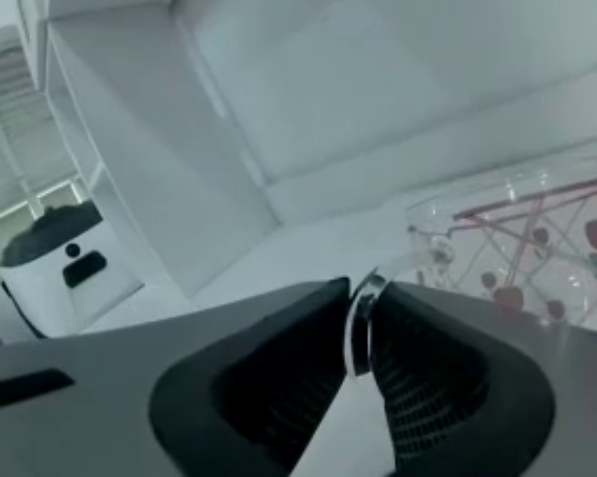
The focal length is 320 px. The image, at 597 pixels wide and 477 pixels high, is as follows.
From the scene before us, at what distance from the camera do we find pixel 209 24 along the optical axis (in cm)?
48.7

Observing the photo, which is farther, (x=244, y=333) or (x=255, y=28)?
(x=255, y=28)

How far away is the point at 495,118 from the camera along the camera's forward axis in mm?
275

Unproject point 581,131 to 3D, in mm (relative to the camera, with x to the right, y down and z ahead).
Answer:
(272, -85, 220)

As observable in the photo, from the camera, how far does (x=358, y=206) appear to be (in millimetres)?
481

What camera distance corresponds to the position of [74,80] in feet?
1.38

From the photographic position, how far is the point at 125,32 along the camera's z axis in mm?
459

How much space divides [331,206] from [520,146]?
309 mm

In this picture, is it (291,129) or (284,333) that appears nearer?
(284,333)

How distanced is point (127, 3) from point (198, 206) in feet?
1.27

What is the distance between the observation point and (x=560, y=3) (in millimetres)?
170

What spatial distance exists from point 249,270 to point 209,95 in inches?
12.87

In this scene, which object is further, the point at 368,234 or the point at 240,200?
the point at 240,200

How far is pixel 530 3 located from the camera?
0.616 ft

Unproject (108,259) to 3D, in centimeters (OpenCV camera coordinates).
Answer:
(-70.5, 10.9, 118.1)

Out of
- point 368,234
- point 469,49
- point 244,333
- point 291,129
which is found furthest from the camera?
point 291,129

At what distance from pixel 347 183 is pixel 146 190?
0.32 meters

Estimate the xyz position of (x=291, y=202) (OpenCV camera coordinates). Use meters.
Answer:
(-0.014, -0.064, 0.587)

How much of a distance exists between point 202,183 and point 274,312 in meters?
0.50

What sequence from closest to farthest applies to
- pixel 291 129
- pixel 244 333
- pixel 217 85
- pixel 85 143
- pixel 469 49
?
pixel 244 333
pixel 469 49
pixel 291 129
pixel 217 85
pixel 85 143

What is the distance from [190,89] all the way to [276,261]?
1.137 feet

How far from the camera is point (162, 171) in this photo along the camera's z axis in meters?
0.51

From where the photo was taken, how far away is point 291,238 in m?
0.54
